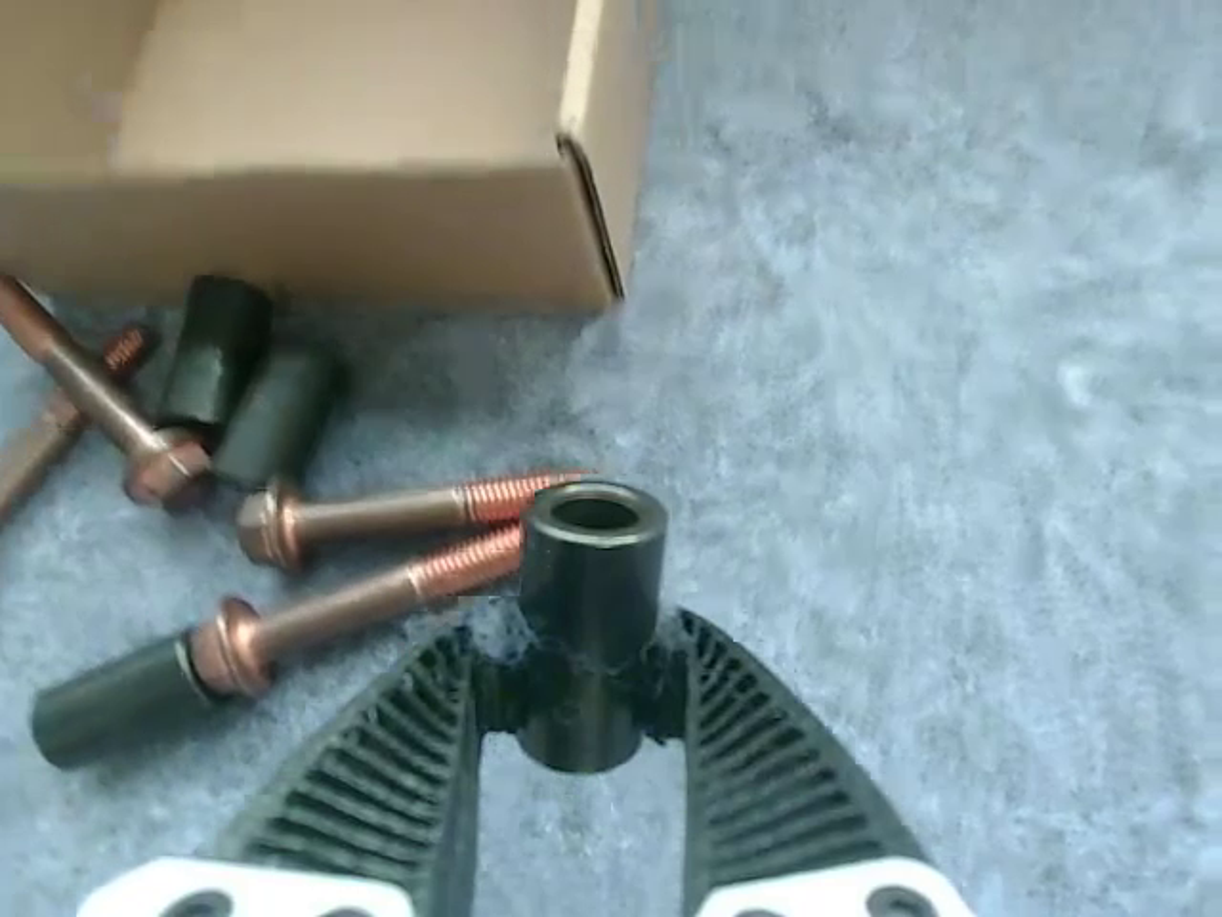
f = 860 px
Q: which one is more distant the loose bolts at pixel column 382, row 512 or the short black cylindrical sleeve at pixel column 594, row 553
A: The loose bolts.
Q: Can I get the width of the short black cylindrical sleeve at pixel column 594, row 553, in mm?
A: About 16 mm.
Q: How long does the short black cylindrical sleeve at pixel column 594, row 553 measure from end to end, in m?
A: About 0.038 m.
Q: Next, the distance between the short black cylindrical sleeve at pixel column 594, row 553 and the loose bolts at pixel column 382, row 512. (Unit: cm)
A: About 9.2 cm.
